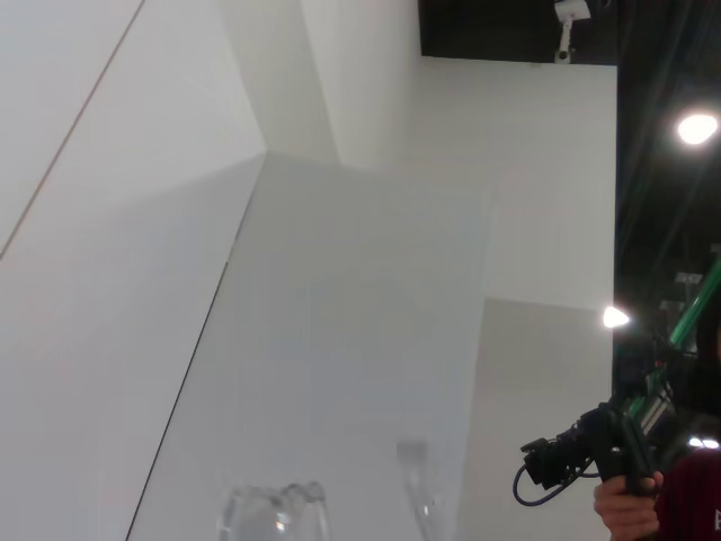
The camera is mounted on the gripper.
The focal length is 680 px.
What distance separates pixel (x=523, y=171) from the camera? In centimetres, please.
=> 244.2 cm
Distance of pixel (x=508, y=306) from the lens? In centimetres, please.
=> 215.2 cm
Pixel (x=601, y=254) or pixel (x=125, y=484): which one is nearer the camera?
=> pixel (x=125, y=484)
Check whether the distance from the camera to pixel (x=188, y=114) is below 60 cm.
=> nope
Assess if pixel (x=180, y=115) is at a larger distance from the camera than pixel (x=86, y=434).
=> yep
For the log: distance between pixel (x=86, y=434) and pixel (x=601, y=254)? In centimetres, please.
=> 186.7 cm
